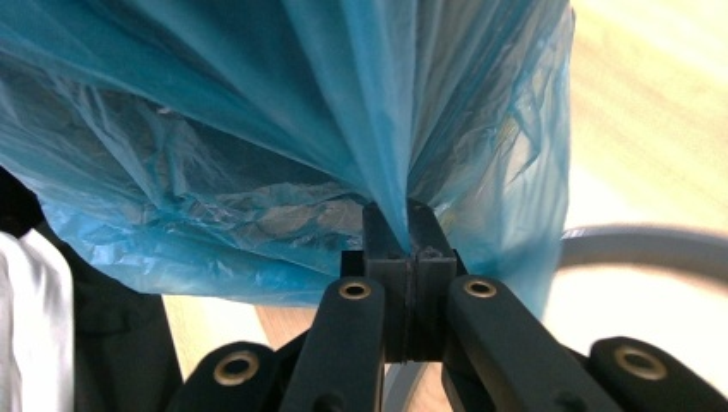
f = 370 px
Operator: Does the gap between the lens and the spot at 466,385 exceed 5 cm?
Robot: yes
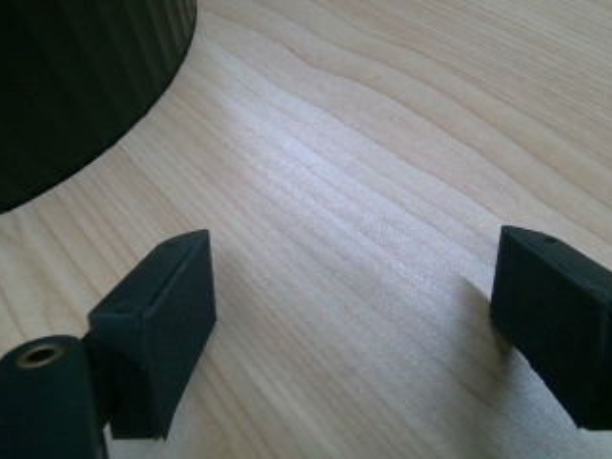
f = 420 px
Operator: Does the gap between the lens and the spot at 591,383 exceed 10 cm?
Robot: no
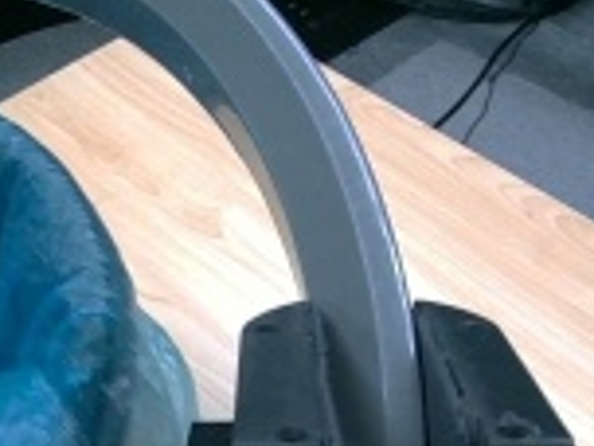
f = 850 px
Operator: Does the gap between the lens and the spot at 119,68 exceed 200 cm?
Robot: no
